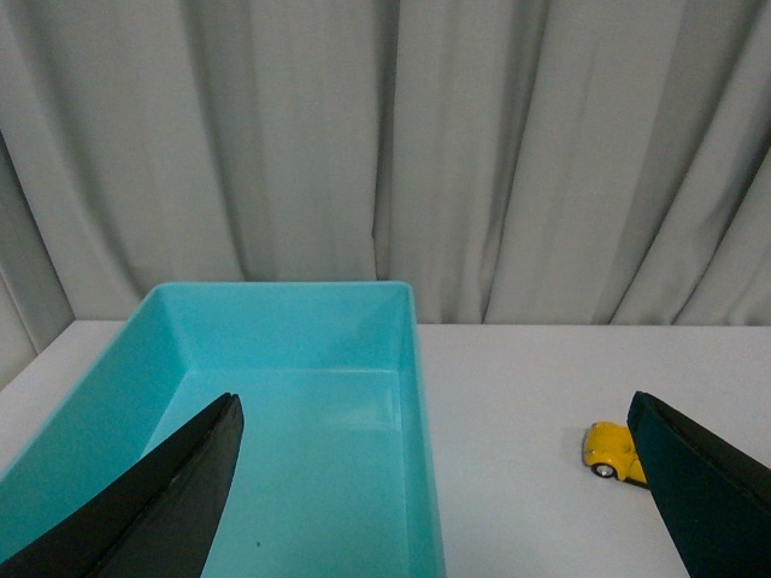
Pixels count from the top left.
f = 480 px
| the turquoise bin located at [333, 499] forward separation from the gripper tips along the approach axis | 16.3 cm |
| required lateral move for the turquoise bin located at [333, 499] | left |
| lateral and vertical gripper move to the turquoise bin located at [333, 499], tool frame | left: 4.8 cm, down: 24.9 cm |
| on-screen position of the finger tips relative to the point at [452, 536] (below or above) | above |
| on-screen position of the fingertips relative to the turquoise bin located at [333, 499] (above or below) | above |
